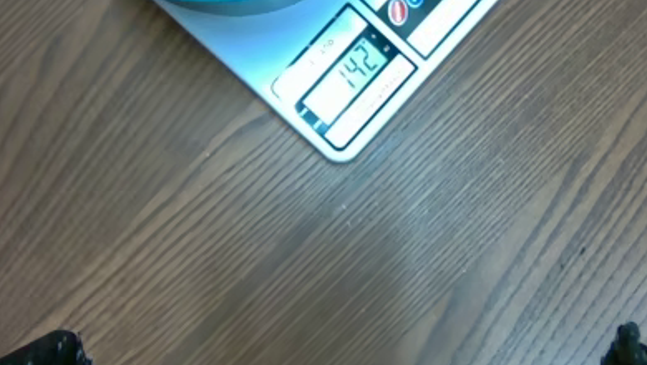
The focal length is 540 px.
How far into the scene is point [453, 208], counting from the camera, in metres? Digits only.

0.319

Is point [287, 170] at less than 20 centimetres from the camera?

no

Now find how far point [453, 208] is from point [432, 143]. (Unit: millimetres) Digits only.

41

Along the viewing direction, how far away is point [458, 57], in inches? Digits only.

12.7

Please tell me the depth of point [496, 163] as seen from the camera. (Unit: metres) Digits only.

0.318

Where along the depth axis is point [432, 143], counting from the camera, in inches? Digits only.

12.7

